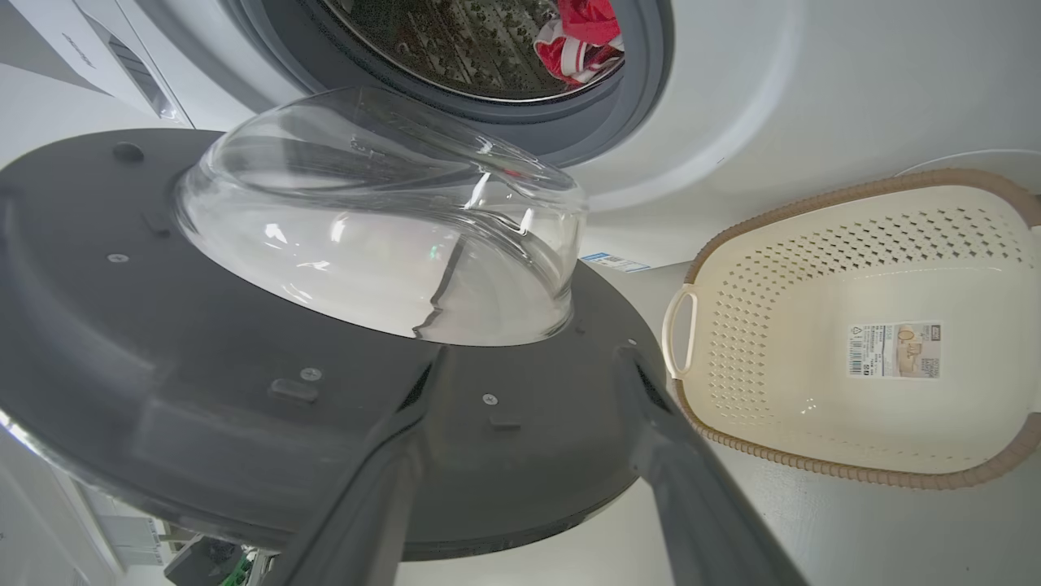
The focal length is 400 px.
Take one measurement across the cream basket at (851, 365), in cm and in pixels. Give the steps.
Real size: about 23.6 cm
Endpoints: (851, 187), (851, 478)
Size in pixels = 478 - 187 = 291 px
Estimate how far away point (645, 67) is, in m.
0.28
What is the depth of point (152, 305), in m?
0.16
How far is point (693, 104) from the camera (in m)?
0.31
